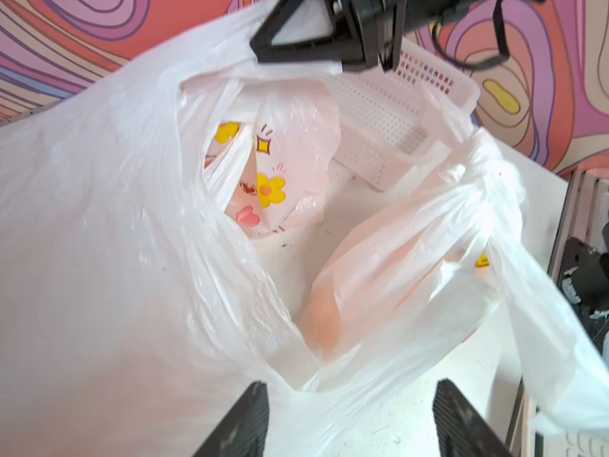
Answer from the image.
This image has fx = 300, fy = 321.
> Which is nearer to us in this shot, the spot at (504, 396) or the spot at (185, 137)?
The spot at (185, 137).
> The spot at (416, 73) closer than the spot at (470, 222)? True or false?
False.
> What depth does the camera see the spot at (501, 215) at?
18 centimetres.
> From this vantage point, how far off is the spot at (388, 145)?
36 centimetres.
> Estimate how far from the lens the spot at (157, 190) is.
19 centimetres.
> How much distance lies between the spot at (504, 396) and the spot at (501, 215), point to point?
24 centimetres.
